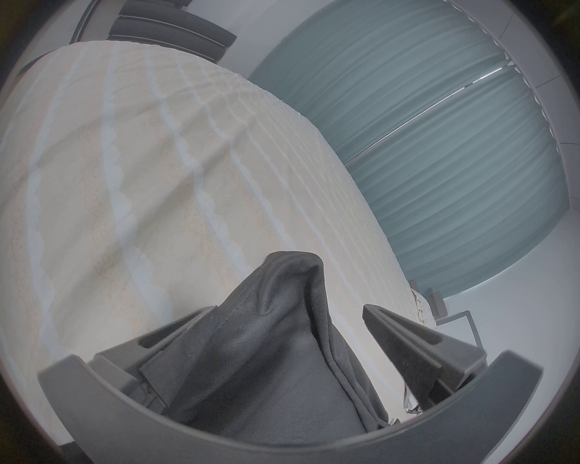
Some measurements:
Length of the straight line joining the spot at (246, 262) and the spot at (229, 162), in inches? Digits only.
5.2
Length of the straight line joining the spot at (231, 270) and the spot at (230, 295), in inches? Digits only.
0.9
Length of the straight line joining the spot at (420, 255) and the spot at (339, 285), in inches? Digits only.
59.1
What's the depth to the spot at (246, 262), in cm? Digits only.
14.3
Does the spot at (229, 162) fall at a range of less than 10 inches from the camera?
yes
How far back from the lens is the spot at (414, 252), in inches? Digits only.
48.2
